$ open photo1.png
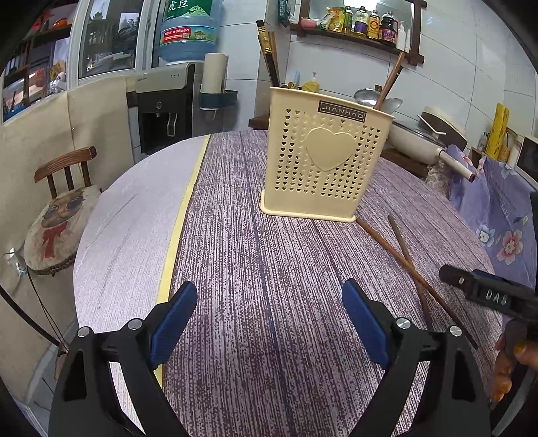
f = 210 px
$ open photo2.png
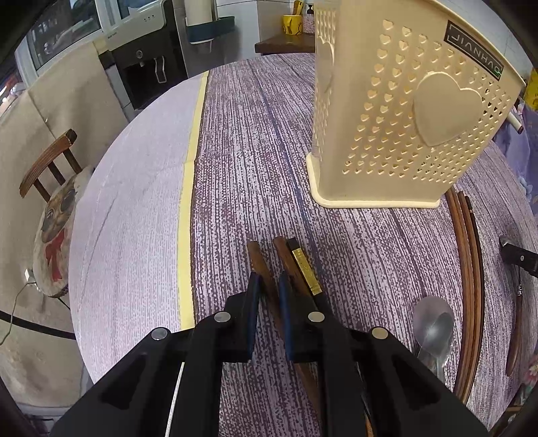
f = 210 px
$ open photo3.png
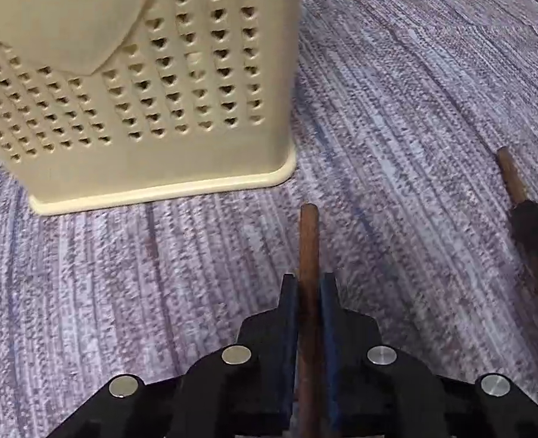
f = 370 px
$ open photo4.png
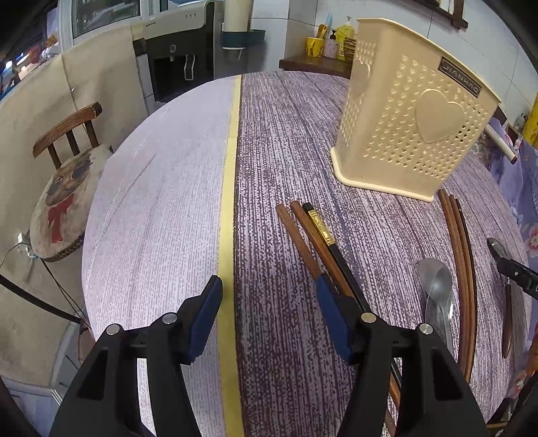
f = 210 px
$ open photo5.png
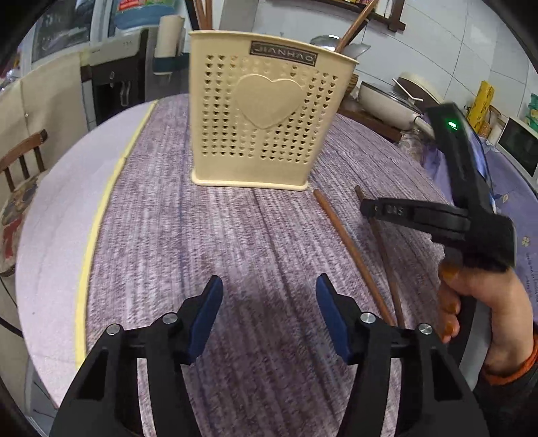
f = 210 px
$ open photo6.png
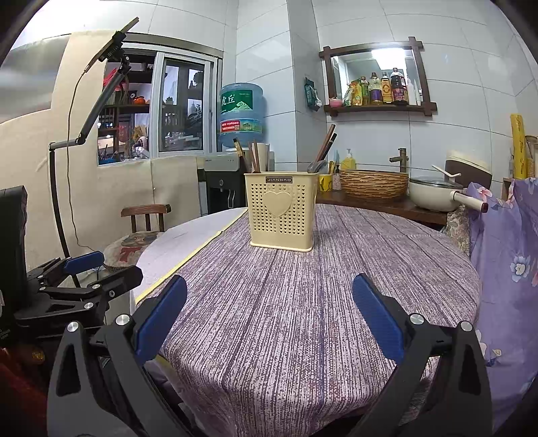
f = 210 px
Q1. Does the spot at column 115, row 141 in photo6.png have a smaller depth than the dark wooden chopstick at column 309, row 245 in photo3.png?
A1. no

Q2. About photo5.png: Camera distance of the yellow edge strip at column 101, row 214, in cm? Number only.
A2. 15.7

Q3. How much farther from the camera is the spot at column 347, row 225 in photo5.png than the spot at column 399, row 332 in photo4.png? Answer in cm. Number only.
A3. 14.7

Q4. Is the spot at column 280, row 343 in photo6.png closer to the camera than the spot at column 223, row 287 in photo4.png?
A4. no

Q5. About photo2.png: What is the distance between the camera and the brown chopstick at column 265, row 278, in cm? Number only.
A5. 12.7

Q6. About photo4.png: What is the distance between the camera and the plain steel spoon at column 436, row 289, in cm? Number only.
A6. 11.2

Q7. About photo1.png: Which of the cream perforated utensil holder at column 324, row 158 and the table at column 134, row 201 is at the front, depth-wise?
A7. cream perforated utensil holder

